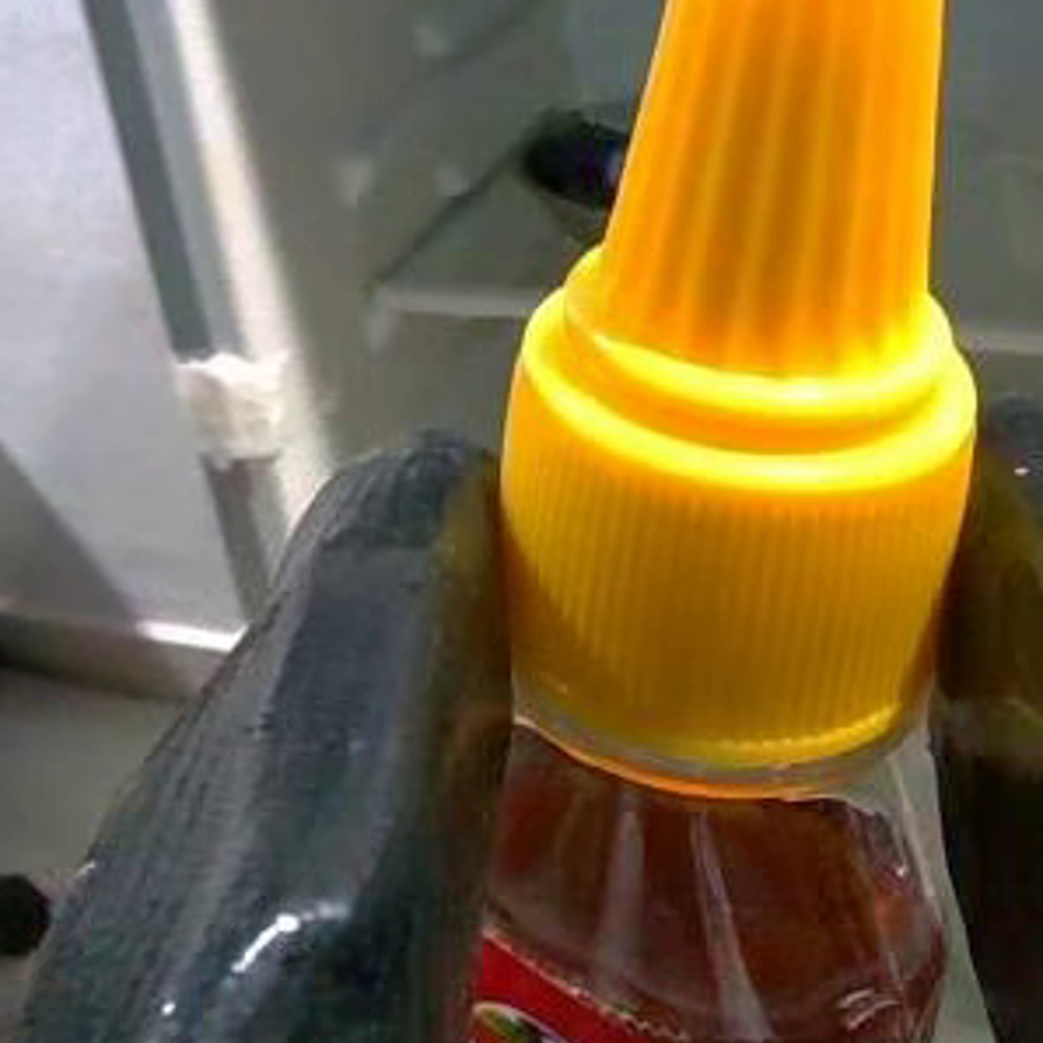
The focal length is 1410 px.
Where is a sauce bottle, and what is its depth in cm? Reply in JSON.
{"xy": [740, 439], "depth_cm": 7.3}
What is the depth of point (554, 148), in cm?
62.5
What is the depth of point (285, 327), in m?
0.518
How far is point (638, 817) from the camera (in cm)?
8.7
